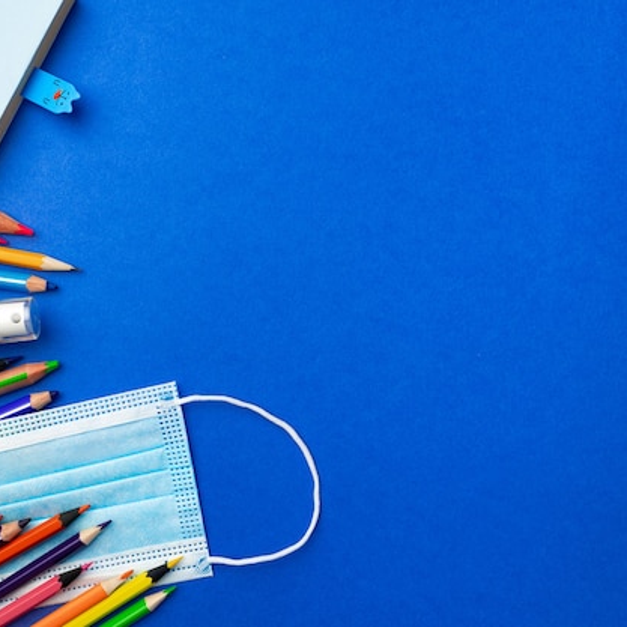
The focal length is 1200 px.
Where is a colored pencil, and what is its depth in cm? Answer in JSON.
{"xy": [14, 408], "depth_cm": 53.0}
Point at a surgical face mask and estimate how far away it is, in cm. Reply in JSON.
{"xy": [38, 487], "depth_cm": 53.5}
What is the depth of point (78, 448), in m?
0.53
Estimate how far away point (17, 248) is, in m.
0.53
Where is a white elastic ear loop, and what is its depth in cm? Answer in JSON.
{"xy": [307, 460], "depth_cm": 53.9}
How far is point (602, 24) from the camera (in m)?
0.52
